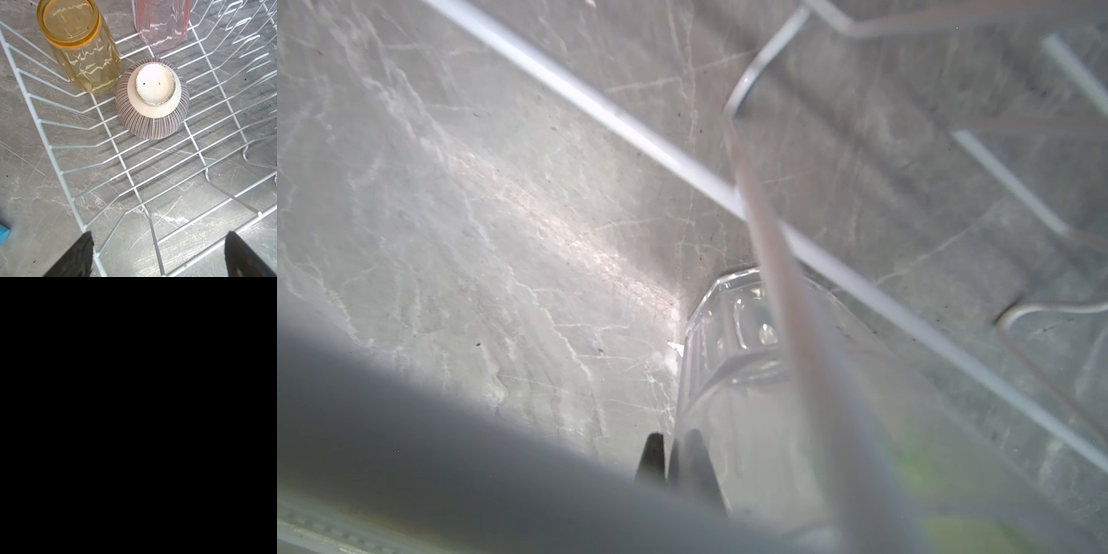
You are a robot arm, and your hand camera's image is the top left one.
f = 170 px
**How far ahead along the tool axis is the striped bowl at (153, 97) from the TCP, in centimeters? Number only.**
15.5

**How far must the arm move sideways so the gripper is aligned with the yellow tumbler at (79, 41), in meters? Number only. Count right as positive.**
-0.080

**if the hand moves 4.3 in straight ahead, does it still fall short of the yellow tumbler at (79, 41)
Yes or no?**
Yes.

